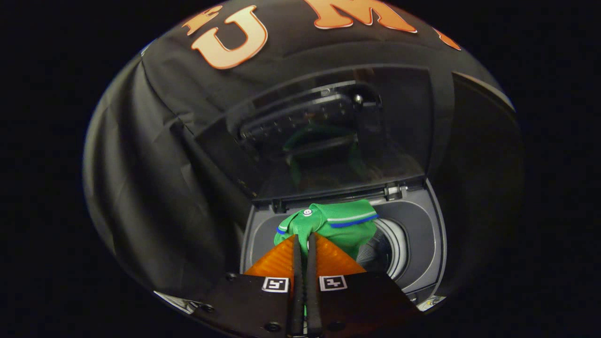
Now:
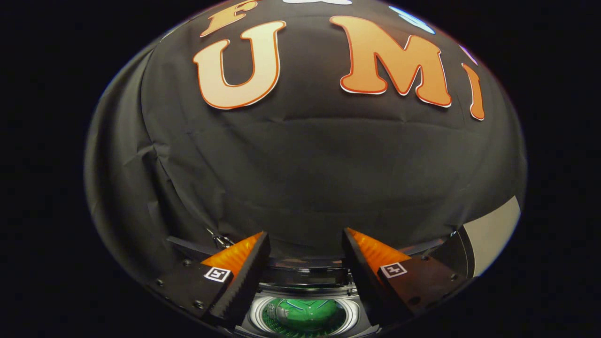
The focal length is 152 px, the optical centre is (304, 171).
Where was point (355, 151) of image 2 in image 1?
[348, 66]
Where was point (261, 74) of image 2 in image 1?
[253, 35]
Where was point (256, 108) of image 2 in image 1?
[258, 56]
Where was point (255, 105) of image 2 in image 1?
[257, 55]
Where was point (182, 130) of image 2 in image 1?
[200, 97]
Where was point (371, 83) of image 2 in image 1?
[338, 21]
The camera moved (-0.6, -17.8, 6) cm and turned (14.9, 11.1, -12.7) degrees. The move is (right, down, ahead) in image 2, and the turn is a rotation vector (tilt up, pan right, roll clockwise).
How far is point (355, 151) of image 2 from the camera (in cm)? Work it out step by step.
Same point in image 1: (348, 66)
Lens distortion: too large to triangulate
Estimated depth ≈ 38.1 cm
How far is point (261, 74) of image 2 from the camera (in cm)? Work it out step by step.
Same point in image 1: (253, 35)
Lens distortion: too large to triangulate
Estimated depth ≈ 29.2 cm
